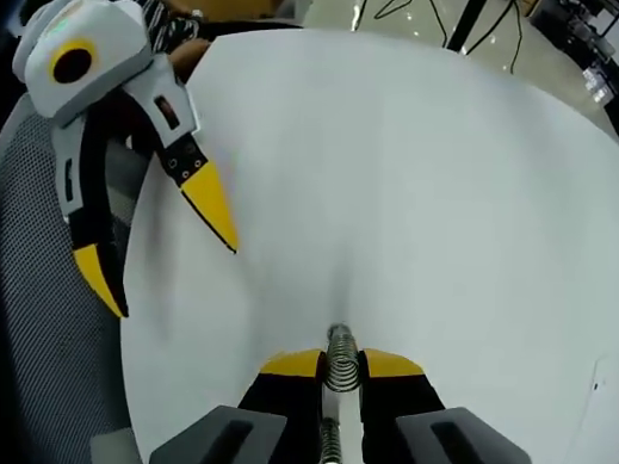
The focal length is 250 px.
Question: What depth would a depth sensor at the camera report for the spot at (140, 344)?
Answer: Around 171 mm

Question: Report the depth value at the spot at (413, 305).
Answer: Around 172 mm

Question: Check whether the distance from the camera to the spot at (242, 137) is below 350 mm.
Answer: Yes

